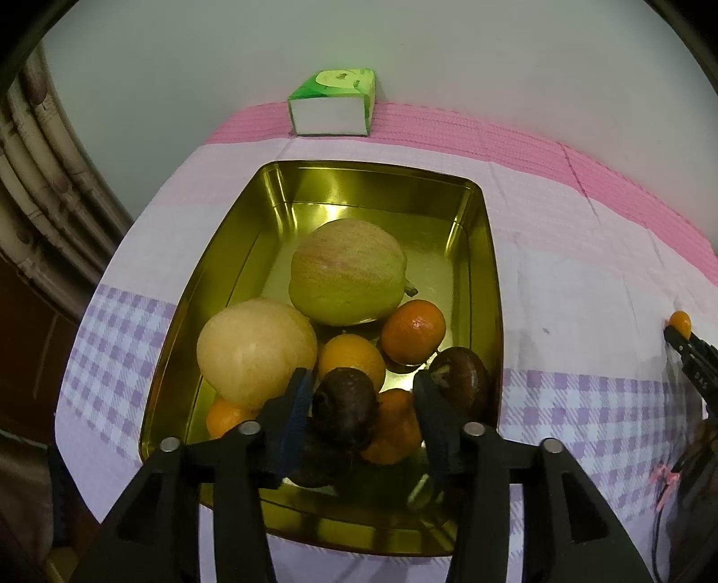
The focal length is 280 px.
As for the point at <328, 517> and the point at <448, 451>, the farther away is the point at <328, 517>.
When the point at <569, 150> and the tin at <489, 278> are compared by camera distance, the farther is the point at <569, 150>.
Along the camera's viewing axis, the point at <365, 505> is 12.6 cm out.
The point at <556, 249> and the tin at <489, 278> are 13.1 cm apart.
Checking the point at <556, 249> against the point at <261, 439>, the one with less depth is the point at <261, 439>.
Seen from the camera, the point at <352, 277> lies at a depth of 12.9 cm.
